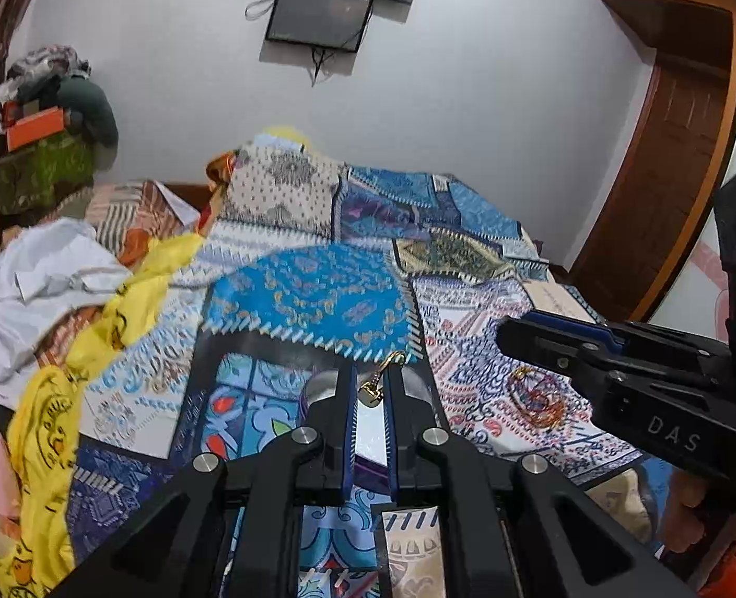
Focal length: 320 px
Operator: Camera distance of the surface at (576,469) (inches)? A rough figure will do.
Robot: Roughly 7 in from the viewpoint.
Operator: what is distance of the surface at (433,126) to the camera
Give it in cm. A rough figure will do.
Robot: It's roughly 138 cm from the lens.
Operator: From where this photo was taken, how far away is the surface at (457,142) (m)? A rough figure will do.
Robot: About 1.45 m.
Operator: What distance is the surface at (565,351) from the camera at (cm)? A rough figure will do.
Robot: 11 cm or so.
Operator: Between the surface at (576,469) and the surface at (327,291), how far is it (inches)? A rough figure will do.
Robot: Close to 12 in.
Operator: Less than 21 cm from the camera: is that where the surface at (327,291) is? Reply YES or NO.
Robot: NO
